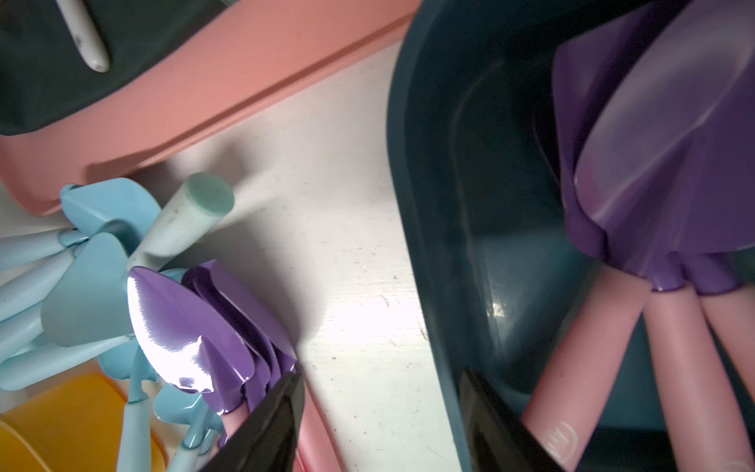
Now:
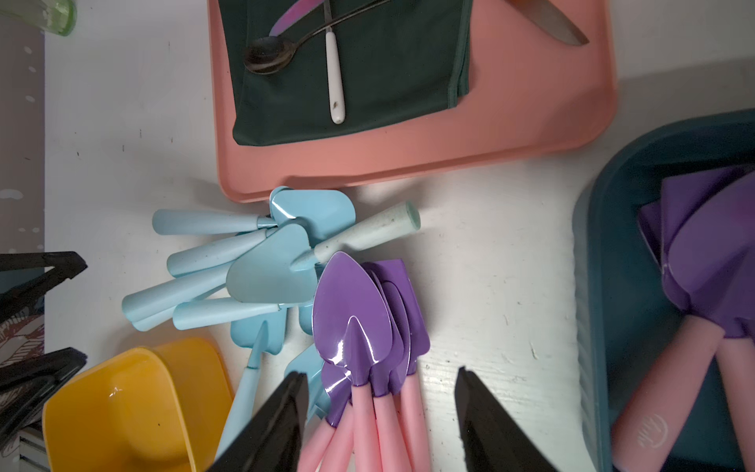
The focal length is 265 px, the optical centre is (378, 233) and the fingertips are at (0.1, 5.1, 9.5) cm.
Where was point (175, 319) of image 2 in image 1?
[3, 382]
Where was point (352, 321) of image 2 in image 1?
[203, 340]
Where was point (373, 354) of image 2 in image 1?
[238, 371]
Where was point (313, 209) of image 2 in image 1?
[117, 208]
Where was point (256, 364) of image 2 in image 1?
[139, 396]
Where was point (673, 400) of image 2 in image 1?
[577, 400]
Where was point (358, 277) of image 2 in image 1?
[172, 293]
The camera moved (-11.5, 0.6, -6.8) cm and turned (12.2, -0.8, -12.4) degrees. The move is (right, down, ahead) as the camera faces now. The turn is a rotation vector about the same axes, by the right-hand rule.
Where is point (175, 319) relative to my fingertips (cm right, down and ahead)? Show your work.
In image 1: (3, 382)
Lens distortion: small
With the camera's turn undone = (3, 382) rotated by (-12.2, 0.8, 12.4) degrees = (-61, 363)
Parallax in x = -61 - 175 = -236 px
Pixels from centre = -61 - 378 = -439 px
Depth = (focal length * move right - pixels from centre * move ahead) / parallax = (265 * (-11.5) - (-439) * (-6.8)) / (-236) = (-3047.5 - 2985.2) / (-236) = -6032.7 / (-236) = 25.6 cm
Right of the camera: about -19.7 cm
Down from the camera: about 7.8 cm
Offset = (right, down, depth) - fingertips = (-19.7, 7.8, 25.6) - (0.1, 5.1, 9.5) = (-19.8, 2.7, 16.1) cm
Would closing now pinch that exact spot? no
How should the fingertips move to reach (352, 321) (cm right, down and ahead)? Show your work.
In image 1: (203, 340)
Lens distortion: small
With the camera's turn undone = (203, 340) rotated by (-12.2, 0.8, 12.4) degrees = (164, 365)
Parallax in x = 164 - 352 = -188 px
Pixels from centre = 164 - 378 = -214 px
Depth = (focal length * move right - pixels from centre * move ahead) / parallax = (265 * (-11.5) - (-214) * (-6.8)) / (-188) = (-3047.5 - 1455.2) / (-188) = -4502.7 / (-188) = 24.0 cm
Right of the camera: about -2.3 cm
Down from the camera: about 7.4 cm
Offset = (right, down, depth) - fingertips = (-2.3, 7.4, 24.0) - (0.1, 5.1, 9.5) = (-2.4, 2.3, 14.5) cm
Would closing now pinch that exact spot? no
